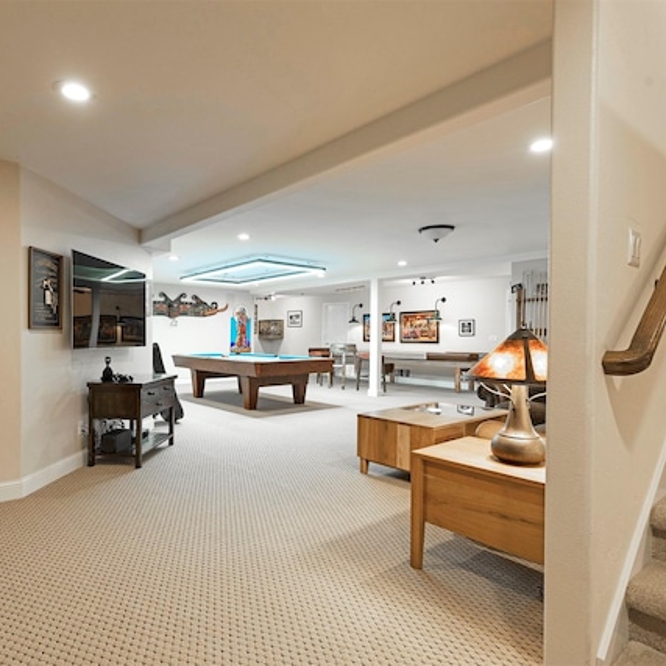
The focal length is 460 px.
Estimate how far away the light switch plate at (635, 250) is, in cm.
152.8
